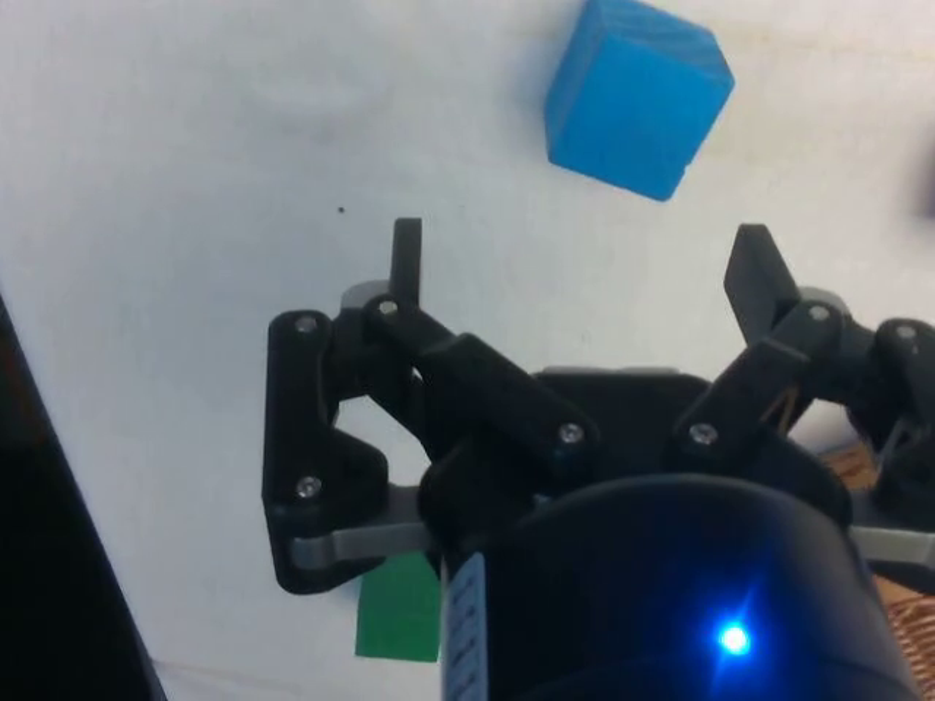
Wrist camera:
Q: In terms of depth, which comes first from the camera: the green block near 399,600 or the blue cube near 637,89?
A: The blue cube.
